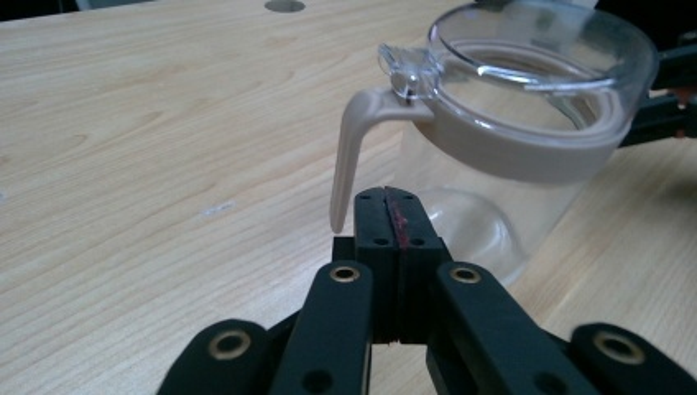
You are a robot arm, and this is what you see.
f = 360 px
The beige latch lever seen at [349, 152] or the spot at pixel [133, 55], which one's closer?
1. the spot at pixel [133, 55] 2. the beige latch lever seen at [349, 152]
2.

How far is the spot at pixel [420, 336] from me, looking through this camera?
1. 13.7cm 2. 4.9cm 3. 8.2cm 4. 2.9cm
3.

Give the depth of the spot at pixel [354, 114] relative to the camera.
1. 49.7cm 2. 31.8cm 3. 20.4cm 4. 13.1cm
4.

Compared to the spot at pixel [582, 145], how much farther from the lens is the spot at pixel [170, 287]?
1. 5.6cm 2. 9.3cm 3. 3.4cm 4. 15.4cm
1.

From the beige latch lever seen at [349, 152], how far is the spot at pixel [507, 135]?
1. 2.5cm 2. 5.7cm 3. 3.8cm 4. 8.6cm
2.

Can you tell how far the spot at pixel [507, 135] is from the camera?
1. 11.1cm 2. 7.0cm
1.

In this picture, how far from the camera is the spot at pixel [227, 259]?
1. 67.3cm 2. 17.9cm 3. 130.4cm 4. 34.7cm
2.

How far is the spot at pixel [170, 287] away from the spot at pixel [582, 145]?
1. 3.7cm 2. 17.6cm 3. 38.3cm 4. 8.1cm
2.

